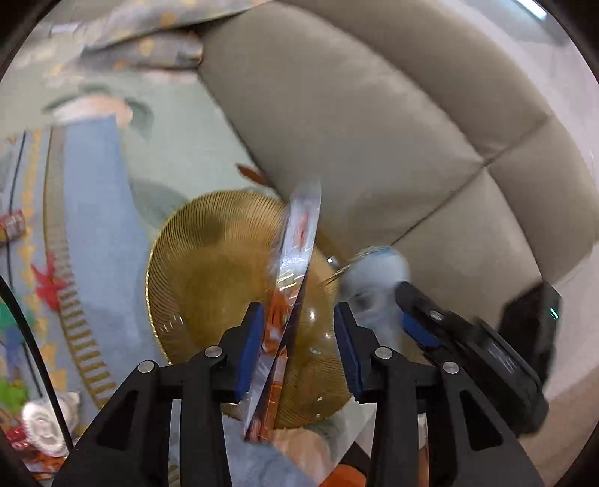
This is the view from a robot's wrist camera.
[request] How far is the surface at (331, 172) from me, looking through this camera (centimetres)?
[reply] 38.2 centimetres
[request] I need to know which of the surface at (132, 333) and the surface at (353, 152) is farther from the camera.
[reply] the surface at (353, 152)
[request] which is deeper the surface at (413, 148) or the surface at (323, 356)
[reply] the surface at (413, 148)
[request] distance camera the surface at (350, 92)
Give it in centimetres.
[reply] 33.8 centimetres
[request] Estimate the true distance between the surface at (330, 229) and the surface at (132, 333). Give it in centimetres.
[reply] 34.1 centimetres
